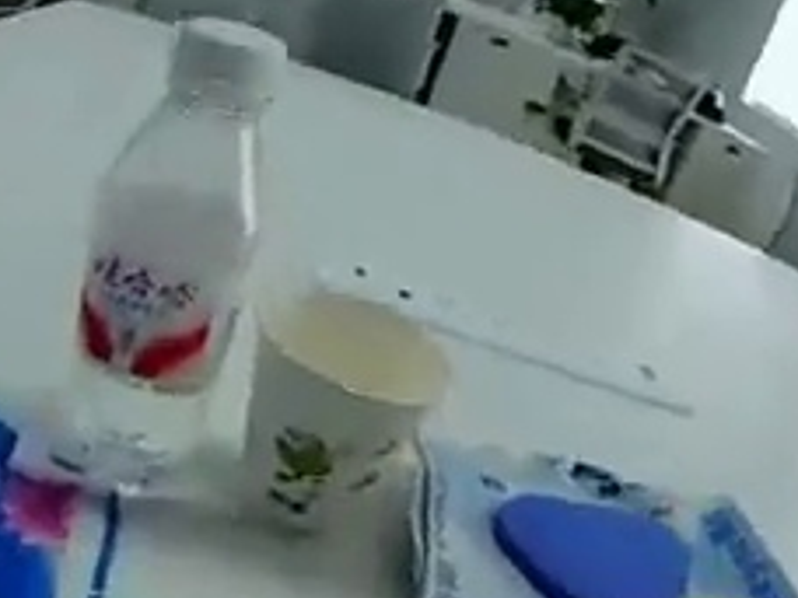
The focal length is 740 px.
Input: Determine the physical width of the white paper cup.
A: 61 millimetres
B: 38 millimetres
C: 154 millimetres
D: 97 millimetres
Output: A: 61 millimetres
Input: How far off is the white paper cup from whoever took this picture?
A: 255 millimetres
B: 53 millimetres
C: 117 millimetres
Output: A: 255 millimetres
